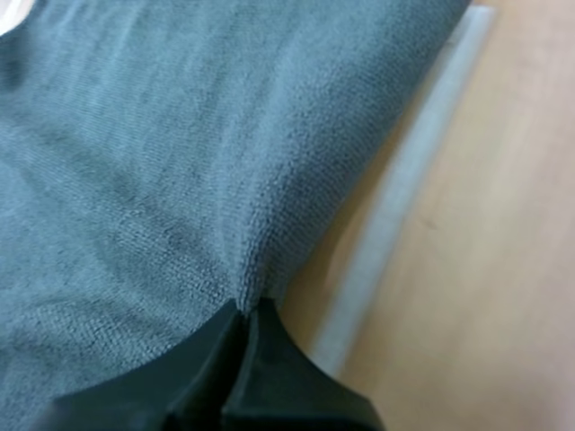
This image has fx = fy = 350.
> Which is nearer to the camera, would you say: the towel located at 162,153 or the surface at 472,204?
the surface at 472,204
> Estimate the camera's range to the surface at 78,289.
0.168 m
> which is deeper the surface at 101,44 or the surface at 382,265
the surface at 101,44
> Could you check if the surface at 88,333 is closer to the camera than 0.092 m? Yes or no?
no
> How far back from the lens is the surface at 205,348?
0.078 m
